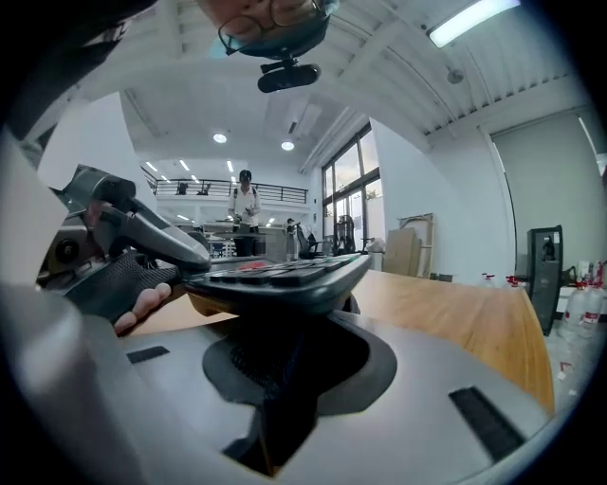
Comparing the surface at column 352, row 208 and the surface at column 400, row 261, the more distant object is the surface at column 352, row 208.
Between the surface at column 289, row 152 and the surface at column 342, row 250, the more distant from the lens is the surface at column 289, row 152.
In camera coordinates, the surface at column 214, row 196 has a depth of 5.23 metres.
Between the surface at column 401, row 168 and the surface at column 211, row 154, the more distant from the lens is the surface at column 211, row 154.
